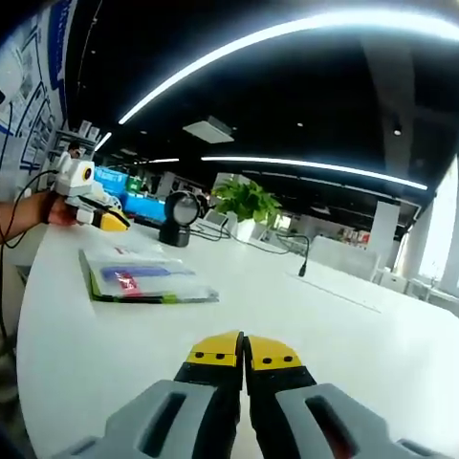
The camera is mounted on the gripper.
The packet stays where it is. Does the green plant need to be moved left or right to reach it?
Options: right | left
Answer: left
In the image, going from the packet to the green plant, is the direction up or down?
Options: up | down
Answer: up
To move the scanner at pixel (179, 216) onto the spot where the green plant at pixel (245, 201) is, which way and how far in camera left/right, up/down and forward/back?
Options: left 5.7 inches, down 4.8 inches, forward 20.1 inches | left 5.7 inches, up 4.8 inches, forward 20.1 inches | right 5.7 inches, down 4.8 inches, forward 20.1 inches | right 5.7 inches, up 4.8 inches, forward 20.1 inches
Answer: right 5.7 inches, up 4.8 inches, forward 20.1 inches
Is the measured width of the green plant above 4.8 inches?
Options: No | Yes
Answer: Yes
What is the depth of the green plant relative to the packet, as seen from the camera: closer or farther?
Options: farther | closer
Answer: farther
